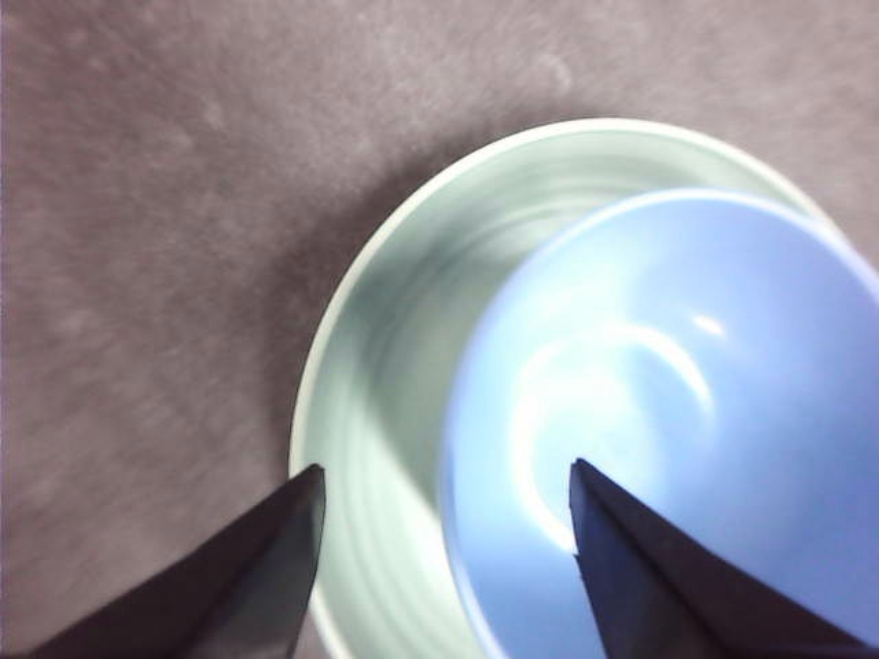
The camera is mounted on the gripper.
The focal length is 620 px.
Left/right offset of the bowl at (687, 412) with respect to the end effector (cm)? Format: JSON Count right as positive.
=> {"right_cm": 7.8}
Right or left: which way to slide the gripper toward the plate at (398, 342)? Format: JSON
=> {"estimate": "left"}
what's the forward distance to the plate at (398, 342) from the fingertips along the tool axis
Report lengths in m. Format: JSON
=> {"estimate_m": 0.070}
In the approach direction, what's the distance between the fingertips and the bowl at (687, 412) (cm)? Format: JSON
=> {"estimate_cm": 8.0}
